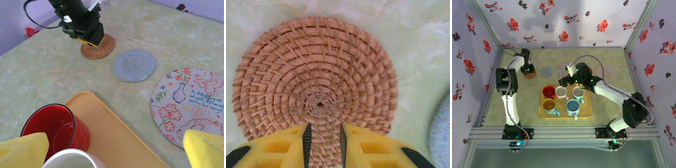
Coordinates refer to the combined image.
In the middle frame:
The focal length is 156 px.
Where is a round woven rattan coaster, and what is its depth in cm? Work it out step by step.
Location: (315, 77)
Opposite edges: (243, 56), (390, 123)
Span in pixels = sqrt((390 - 243)**2 + (123 - 56)**2) = 162 px
True span ~ 10.6 cm
Distance from the camera = focal length * true span / span in pixels = 156 * 10.6 / 162 = 10.2 cm
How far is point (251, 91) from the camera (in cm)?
9.6
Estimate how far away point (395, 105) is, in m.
0.106
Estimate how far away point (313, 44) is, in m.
0.090
